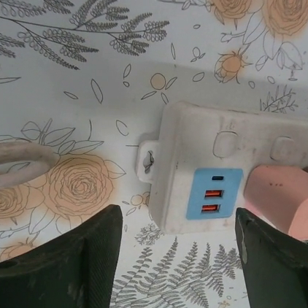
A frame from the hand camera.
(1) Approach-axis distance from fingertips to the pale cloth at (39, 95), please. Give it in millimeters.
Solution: 42 mm
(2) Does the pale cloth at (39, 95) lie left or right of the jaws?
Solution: left
